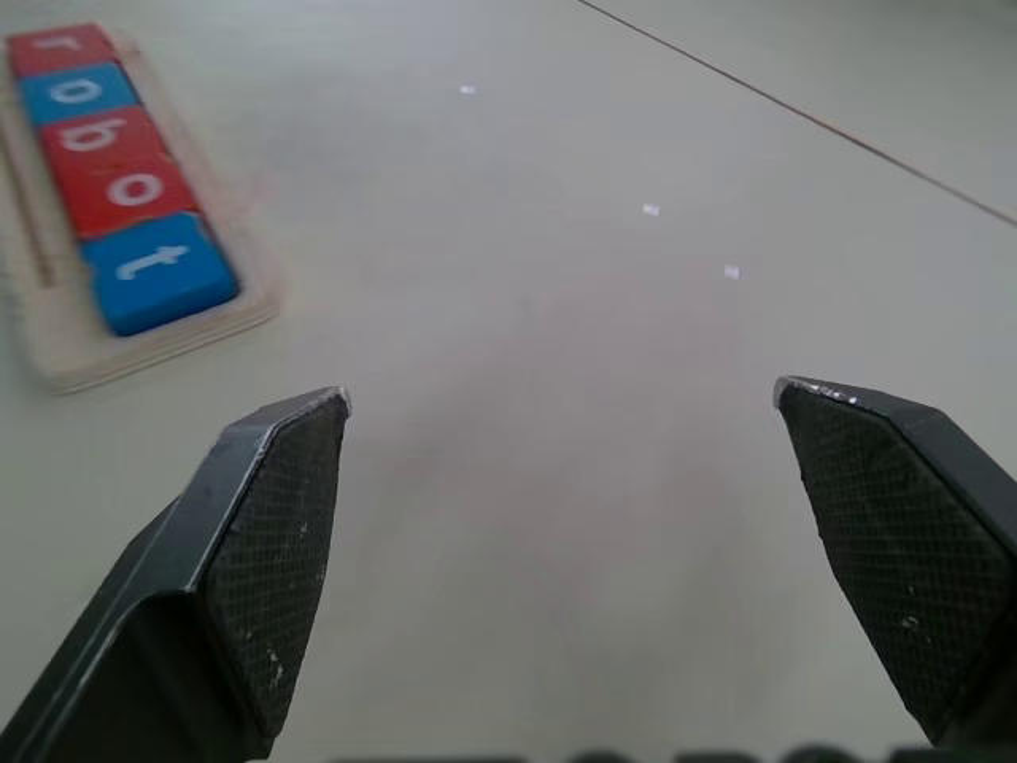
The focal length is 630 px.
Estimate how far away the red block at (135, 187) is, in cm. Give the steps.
Real size ≈ 3.2 cm
Edge pixels: (67, 207), (181, 174)
Apparent size = √((181 − 67)² + (207 − 174)²) = 119 px
Distance from the camera = focal length × real size ÷ apparent size = 630 × 3.2 ÷ 119 = 16.9 cm
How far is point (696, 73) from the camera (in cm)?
27.5
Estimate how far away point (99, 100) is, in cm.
21.0
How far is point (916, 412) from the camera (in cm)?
7.3
